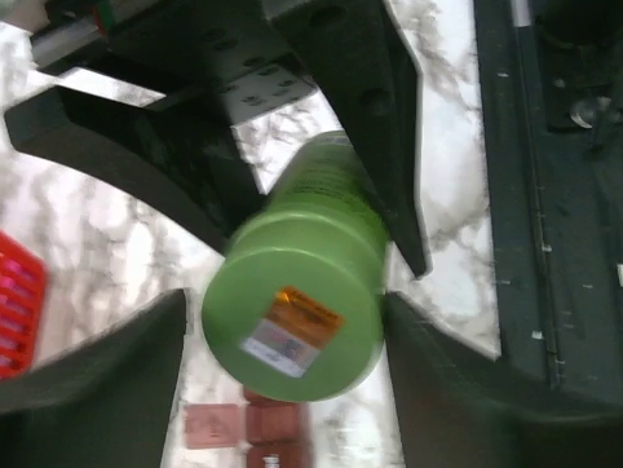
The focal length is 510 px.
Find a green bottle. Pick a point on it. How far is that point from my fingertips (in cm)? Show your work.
Where the fingertips would meet: pixel (284, 305), depth ~ 14.9 cm
Green bottle: pixel (292, 325), depth ~ 13.3 cm
Forward = object depth - fingertip depth = 13.3 - 14.9 = -1.6 cm
Right of the fingertips ~ 0.3 cm
Down from the fingertips ~ 0.3 cm
Distance = sqrt(forward**2 + right**2 + down**2) = sqrt((-1.6)**2 + 0.3**2 + 0.3**2) = 1.7 cm
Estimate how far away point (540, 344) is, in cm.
34.3
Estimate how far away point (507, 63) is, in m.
0.429
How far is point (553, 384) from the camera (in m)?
0.333
